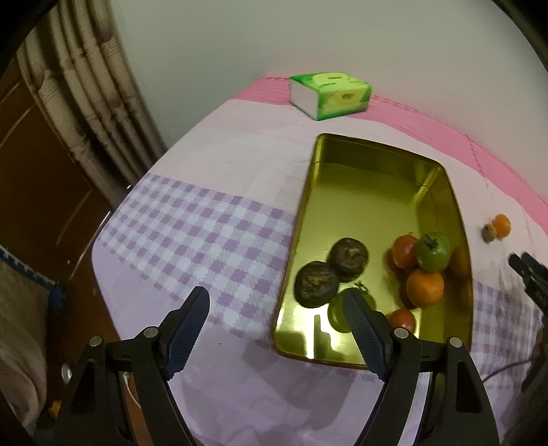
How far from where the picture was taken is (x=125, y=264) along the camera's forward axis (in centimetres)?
21.0

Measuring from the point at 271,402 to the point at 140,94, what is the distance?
3.687 ft

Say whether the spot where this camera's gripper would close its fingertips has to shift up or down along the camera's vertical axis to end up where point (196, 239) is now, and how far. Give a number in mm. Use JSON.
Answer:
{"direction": "up", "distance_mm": 27}

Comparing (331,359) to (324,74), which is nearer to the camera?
(331,359)

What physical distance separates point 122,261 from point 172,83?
28.70 inches

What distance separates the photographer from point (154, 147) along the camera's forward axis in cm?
88.2

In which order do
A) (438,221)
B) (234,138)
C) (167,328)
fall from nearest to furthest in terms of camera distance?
(167,328) < (438,221) < (234,138)

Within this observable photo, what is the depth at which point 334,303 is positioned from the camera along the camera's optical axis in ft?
0.52

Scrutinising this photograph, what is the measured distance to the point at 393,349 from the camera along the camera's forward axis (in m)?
0.06

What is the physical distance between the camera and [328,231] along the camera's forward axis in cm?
21.1

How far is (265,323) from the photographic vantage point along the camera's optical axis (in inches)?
6.77

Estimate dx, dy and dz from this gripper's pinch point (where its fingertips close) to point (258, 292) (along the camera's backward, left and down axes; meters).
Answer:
(-0.056, 0.015, 0.019)

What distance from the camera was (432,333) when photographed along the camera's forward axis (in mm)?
146

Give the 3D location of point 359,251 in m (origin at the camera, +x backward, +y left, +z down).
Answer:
(-0.174, -0.075, 0.016)

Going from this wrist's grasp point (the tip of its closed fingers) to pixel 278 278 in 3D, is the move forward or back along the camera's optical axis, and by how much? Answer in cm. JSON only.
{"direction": "forward", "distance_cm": 6.1}

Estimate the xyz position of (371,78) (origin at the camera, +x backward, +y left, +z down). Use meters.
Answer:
(-0.351, -0.223, -0.355)

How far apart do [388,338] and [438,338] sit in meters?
0.15

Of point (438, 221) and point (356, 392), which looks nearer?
point (356, 392)

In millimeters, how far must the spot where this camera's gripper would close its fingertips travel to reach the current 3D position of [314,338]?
72

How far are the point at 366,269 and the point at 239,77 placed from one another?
0.61 metres

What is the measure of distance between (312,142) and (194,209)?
19.1cm

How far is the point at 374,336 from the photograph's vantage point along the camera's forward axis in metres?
0.07

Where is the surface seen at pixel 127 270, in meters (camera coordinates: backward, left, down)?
(-0.206, 0.177, 0.045)

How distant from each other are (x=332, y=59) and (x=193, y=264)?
0.51 metres

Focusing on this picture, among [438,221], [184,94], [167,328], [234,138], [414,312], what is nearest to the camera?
[167,328]

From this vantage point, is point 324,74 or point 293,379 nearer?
point 293,379

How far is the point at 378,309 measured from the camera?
168 millimetres
